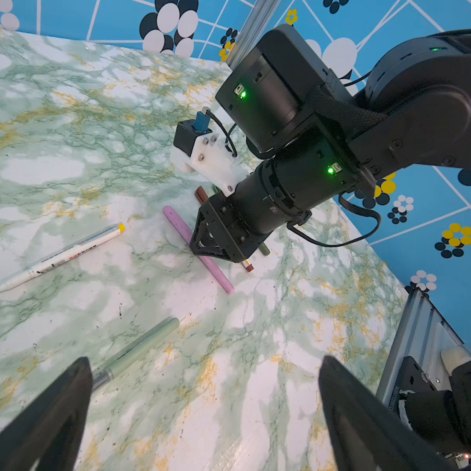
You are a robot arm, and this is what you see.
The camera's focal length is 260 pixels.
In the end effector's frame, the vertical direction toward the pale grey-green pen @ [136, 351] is down.
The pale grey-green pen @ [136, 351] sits 17.4 cm from the gripper's fingertips.
